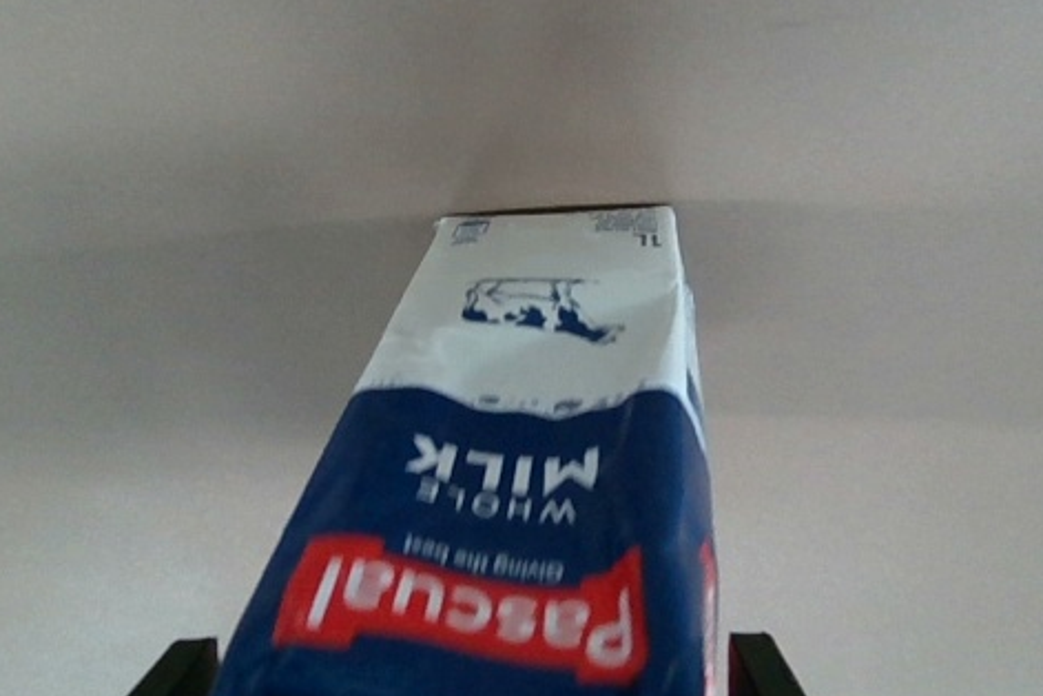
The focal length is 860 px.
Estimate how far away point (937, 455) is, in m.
0.308
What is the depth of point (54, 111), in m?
0.266
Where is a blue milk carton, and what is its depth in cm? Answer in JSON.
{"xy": [470, 654], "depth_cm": 12.2}
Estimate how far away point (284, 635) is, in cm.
12.5
